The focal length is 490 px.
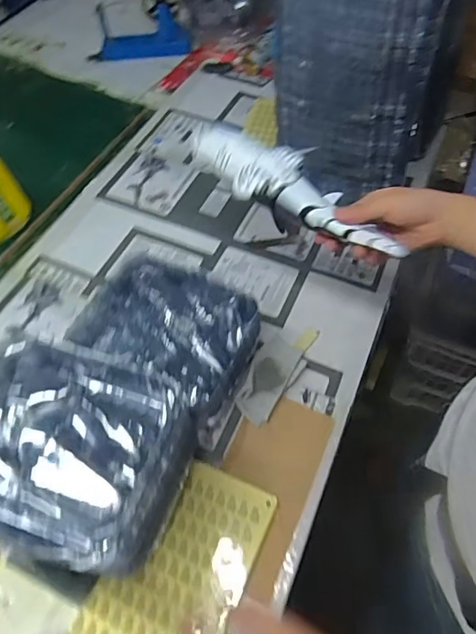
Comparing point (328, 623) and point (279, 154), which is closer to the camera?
point (279, 154)

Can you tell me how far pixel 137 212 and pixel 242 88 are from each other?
387 millimetres

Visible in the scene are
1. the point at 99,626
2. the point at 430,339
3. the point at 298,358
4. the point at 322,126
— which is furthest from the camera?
the point at 430,339

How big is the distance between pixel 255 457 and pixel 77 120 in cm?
76.8

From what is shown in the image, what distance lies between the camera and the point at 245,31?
1026 millimetres

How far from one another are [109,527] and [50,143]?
2.516 ft

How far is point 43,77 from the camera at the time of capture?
3.447 ft

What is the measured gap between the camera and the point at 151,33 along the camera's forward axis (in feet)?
3.42

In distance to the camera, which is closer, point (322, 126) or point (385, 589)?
point (322, 126)

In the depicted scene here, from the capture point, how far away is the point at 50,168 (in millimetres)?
956

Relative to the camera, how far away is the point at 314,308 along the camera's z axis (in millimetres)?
728

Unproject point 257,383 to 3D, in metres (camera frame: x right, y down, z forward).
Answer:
(0.030, 0.084, 0.688)

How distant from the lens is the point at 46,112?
1.01m

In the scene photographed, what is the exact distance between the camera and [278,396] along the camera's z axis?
26.01 inches

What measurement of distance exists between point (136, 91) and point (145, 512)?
87.9 cm

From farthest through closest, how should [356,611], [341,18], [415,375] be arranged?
[415,375]
[356,611]
[341,18]

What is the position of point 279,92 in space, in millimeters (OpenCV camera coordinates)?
(57, -309, 624)

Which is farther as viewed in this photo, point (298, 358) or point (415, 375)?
point (415, 375)

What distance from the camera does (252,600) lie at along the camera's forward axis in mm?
585

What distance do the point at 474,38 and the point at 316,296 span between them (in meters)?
0.56

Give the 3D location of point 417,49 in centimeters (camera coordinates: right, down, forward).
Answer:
(20.7, -30.9, 49.9)

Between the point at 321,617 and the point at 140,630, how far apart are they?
1.019 ft

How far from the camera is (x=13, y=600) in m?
0.60
